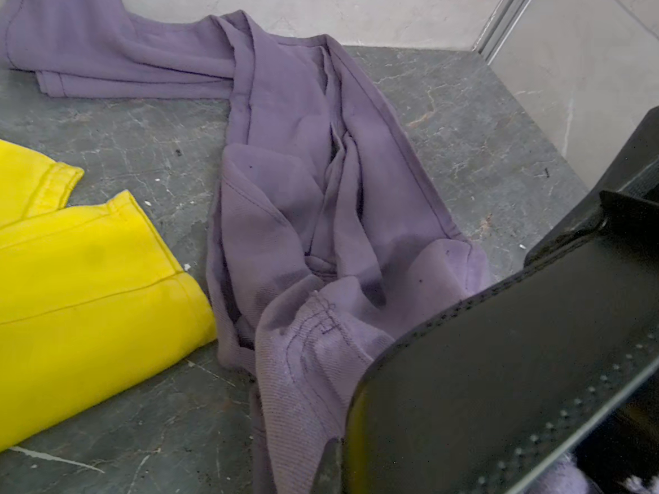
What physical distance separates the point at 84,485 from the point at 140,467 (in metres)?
0.03

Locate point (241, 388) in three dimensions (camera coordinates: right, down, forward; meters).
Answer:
(-0.065, 0.100, 0.291)

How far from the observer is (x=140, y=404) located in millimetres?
270

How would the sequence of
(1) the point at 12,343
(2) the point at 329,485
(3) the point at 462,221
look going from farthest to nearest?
(3) the point at 462,221 > (1) the point at 12,343 > (2) the point at 329,485

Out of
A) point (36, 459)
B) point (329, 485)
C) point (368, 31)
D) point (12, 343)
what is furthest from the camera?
point (368, 31)

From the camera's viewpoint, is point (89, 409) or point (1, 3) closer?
point (89, 409)

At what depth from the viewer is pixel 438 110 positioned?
1.872ft

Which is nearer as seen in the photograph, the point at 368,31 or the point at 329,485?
the point at 329,485

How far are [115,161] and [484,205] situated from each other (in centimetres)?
41.6

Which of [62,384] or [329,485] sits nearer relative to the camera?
[329,485]

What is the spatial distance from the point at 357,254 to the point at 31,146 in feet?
0.97

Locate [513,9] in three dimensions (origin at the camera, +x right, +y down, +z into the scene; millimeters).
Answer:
(342, -412, 681)

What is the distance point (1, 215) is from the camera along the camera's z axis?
12.08 inches

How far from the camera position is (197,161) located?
39.0cm

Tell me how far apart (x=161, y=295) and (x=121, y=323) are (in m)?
0.03

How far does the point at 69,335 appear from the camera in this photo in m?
0.28

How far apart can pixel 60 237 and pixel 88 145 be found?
3.88 inches

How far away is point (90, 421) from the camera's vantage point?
0.26 m

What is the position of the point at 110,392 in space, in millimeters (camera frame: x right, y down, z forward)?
(-147, 93, 268)

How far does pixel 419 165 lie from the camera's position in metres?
0.42

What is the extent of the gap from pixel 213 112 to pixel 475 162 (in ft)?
1.15

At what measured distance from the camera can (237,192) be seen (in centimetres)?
35.0

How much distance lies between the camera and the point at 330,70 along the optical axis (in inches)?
19.25
